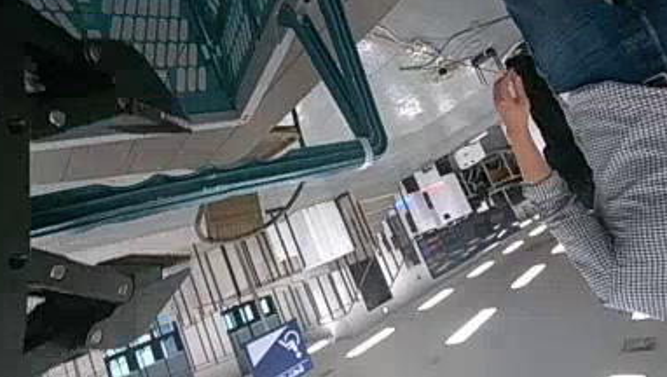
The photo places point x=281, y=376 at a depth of 3.71m.
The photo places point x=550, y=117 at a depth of 2.76m.
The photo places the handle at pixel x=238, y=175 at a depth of 0.17m.
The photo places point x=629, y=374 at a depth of 2.74m.
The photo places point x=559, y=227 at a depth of 0.90m.
